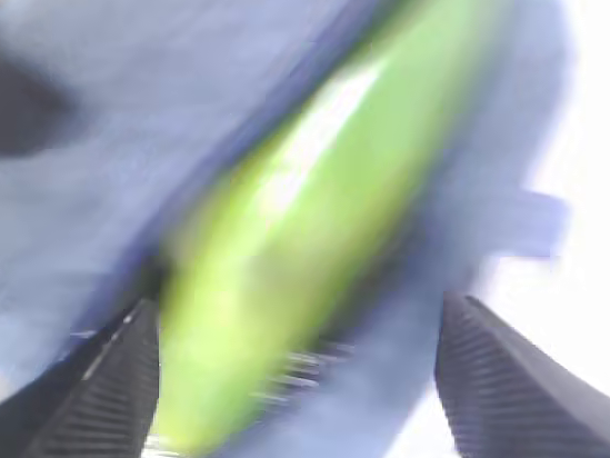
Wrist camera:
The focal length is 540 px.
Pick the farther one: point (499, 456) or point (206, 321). Point (206, 321).
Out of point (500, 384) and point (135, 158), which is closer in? Point (500, 384).
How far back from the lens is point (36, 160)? About 0.122 m.
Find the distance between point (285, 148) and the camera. About 0.116 m.
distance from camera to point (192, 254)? About 0.123 m.
